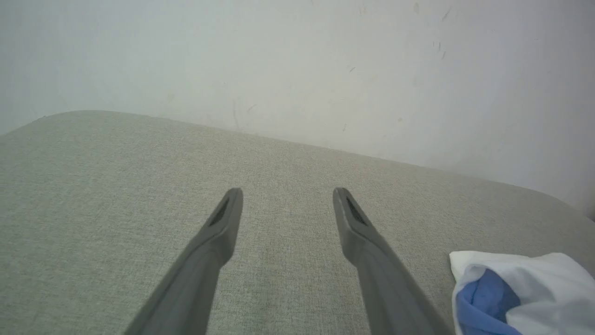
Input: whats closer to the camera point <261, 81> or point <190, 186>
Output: Point <190, 186>
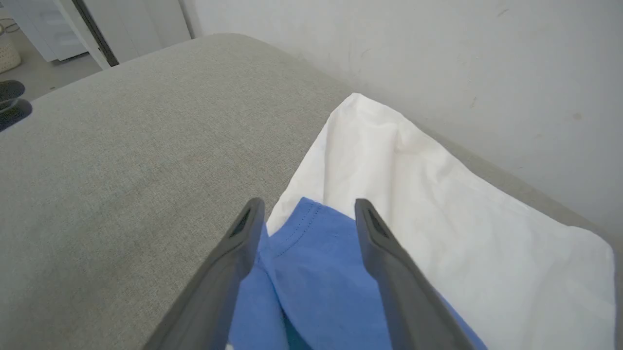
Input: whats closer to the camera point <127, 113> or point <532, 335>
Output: Point <532, 335>
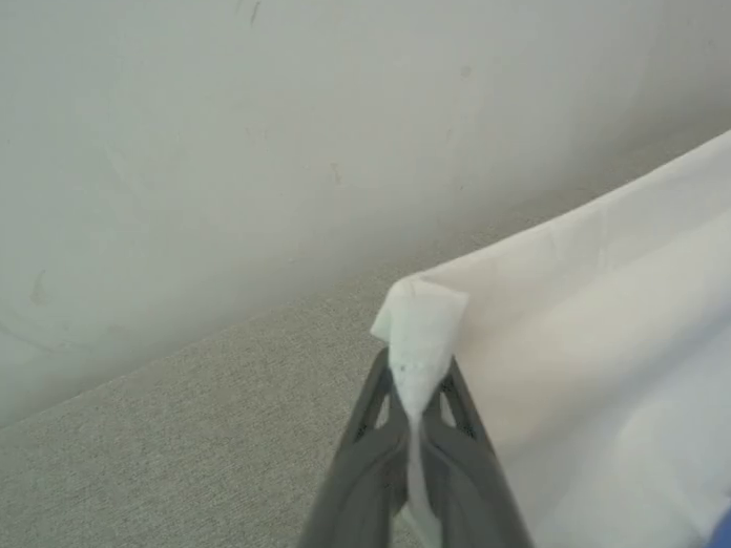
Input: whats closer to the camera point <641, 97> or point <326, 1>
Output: Point <326, 1>
